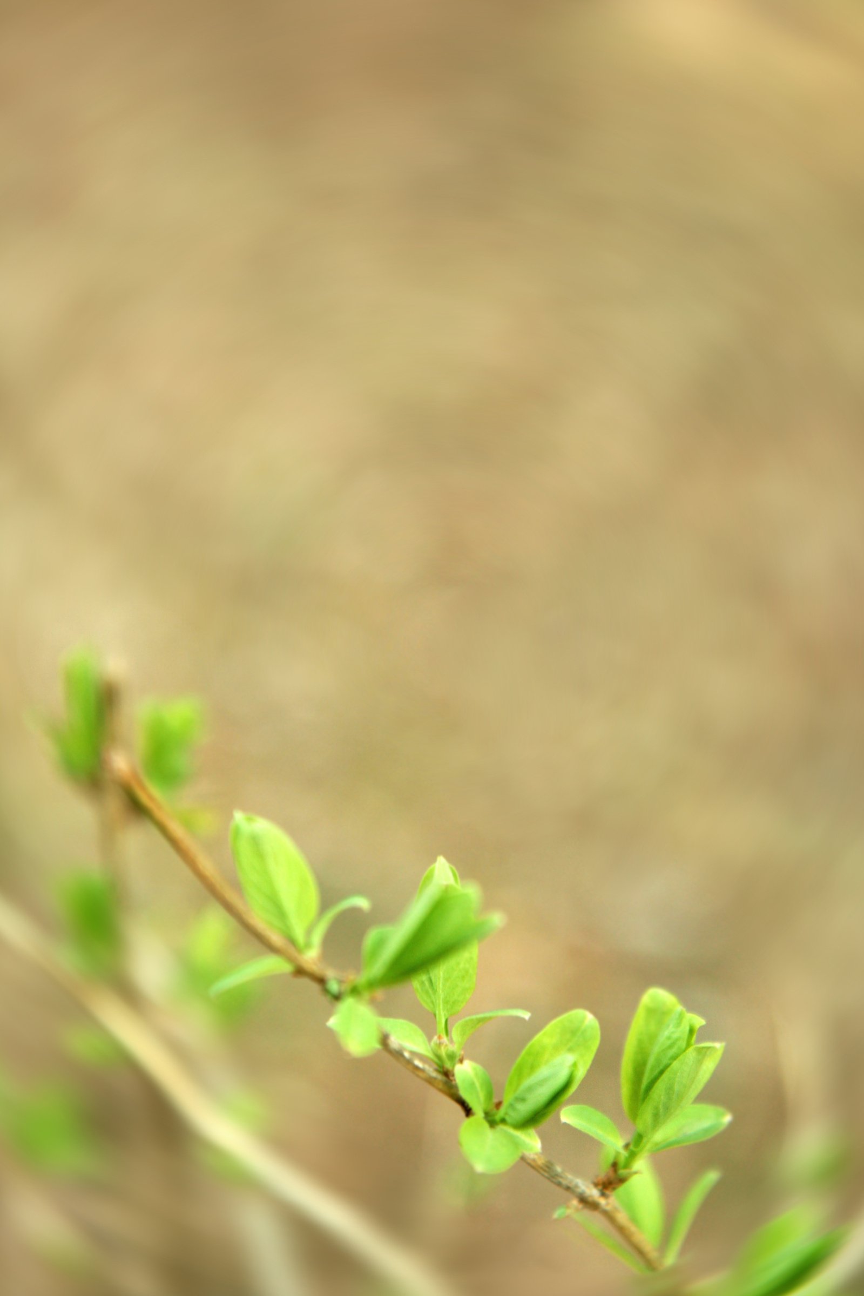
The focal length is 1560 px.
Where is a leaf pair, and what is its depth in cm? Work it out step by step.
Position in the image: (667, 1077)
Edge pixels: (663, 990), (670, 1146)
Span in pixels = √((670 − 663)² + (1146 − 990)²) = 156 px
Actual span ≈ 2.0 cm
Depth = focal length × actual span / span in pixels = 1560 × 2.0 / 156 = 20.0 cm
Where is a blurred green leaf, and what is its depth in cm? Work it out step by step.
Position in the image: (275, 876)
Edge pixels: (238, 810), (306, 944)
Span in pixels = √((306 − 238)² + (944 − 810)²) = 150 px
Actual span ≈ 1.9 cm
Depth = focal length × actual span / span in pixels = 1560 × 1.9 / 150 = 19.8 cm
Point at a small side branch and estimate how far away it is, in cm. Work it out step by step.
Position in the image: (332, 976)
Edge pixels: (106, 770), (658, 1268)
Span in pixels = √((658 − 106)² + (1268 − 770)²) = 743 px
Actual span ≈ 9.7 cm
Depth = focal length × actual span / span in pixels = 1560 × 9.7 / 743 = 20.4 cm
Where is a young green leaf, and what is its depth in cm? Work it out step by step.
Position in the image: (450, 970)
Edge pixels: (442, 856), (446, 1033)
Span in pixels = √((446 − 442)² + (1033 − 856)²) = 177 px
Actual span ≈ 2.3 cm
Depth = focal length × actual span / span in pixels = 1560 × 2.3 / 177 = 20.3 cm
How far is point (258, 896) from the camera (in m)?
0.198
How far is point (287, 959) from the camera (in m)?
0.191
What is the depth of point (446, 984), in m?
0.202
